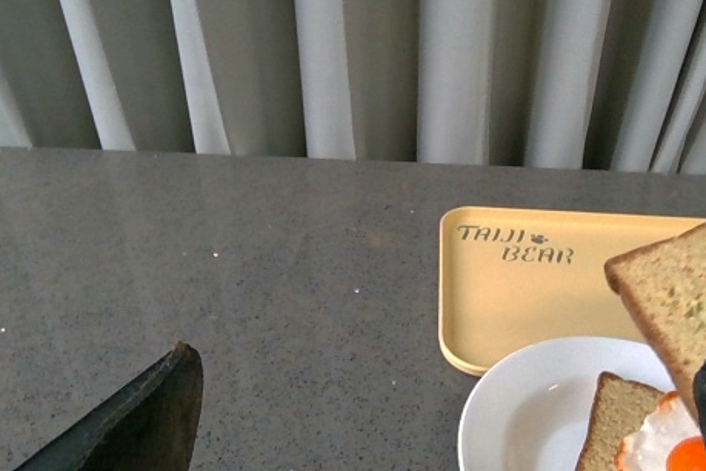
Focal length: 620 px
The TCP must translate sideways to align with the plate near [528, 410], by 8 cm to the right.
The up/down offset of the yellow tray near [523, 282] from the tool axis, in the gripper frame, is 22 cm down.
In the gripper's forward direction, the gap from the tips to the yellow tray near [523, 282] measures 35 cm.
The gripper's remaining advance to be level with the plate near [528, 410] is 20 cm.
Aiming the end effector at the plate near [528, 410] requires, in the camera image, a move down.
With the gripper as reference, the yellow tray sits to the right.
